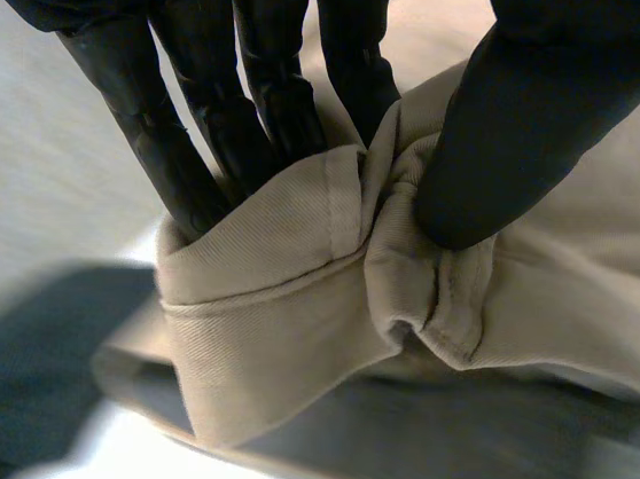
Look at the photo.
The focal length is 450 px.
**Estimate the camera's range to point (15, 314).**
0.359m

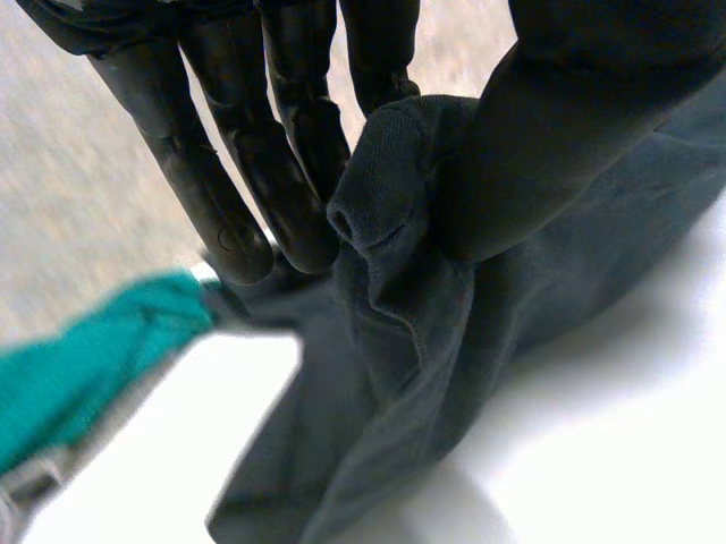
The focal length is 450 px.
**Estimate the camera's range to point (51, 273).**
0.634m

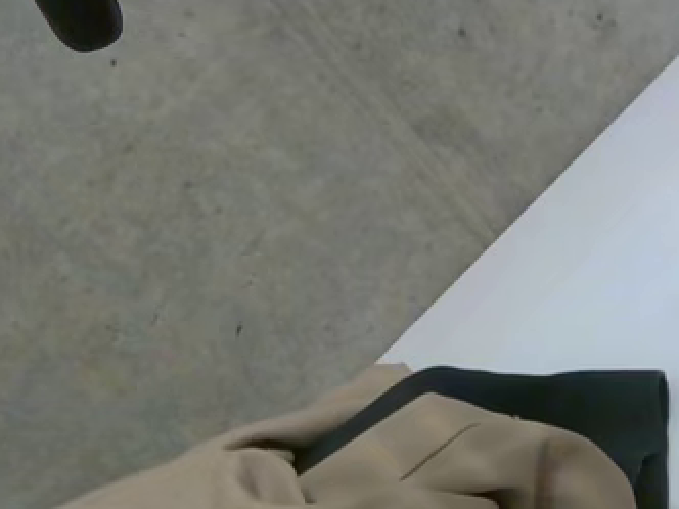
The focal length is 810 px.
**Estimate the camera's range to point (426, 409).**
0.314m

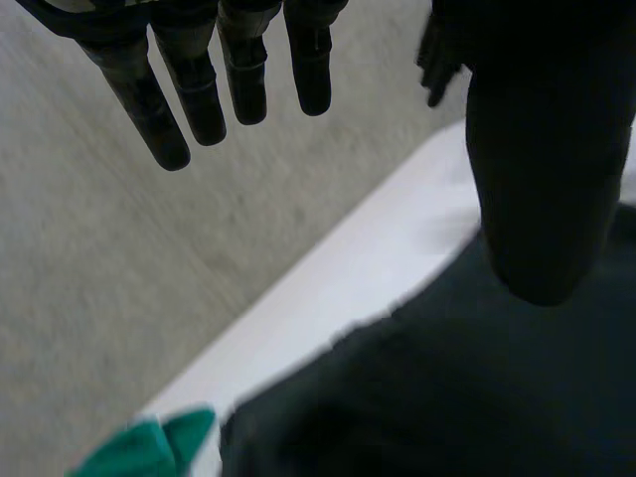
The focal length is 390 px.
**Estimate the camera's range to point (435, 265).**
0.439m

